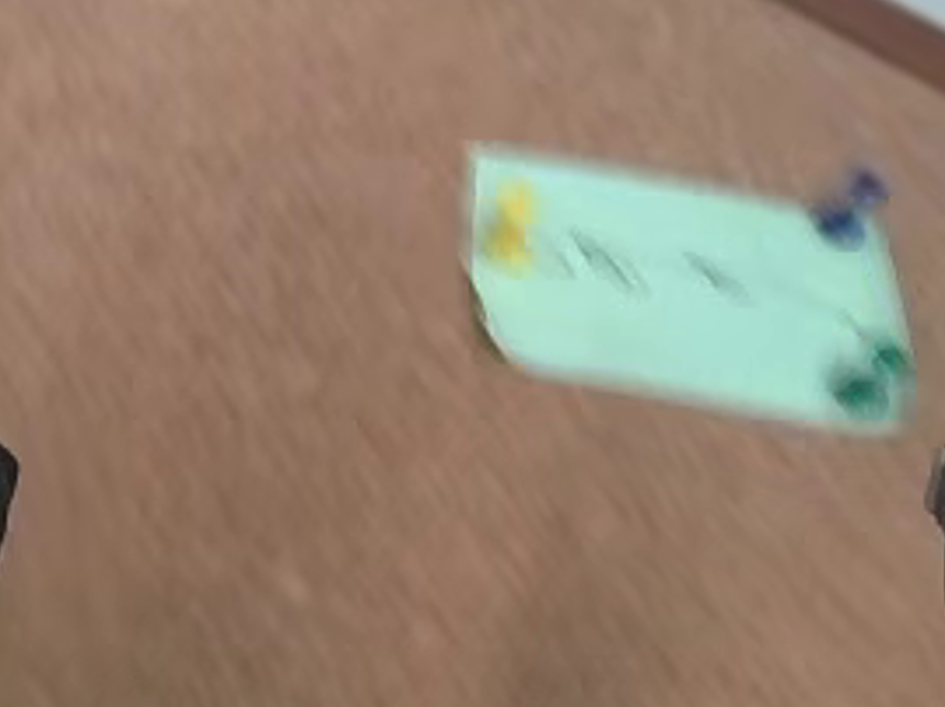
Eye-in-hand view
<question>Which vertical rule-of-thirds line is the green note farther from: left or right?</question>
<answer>left</answer>
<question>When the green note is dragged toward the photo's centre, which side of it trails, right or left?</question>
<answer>right</answer>
